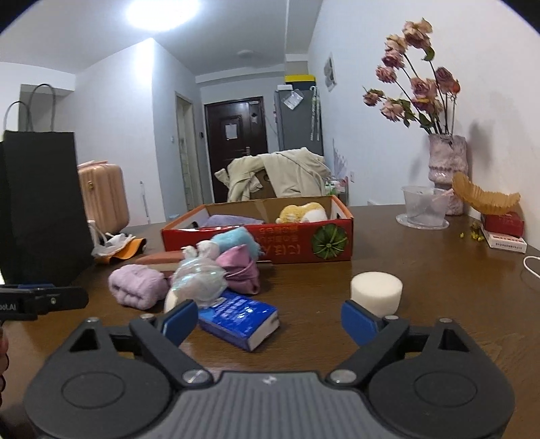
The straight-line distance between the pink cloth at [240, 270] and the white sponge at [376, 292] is 17.0 centimeters.
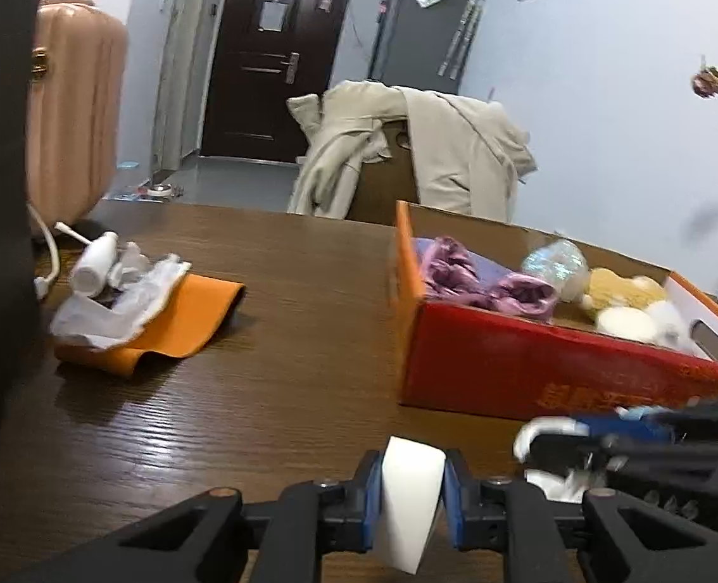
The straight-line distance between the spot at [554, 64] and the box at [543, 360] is 183.2 centimeters.
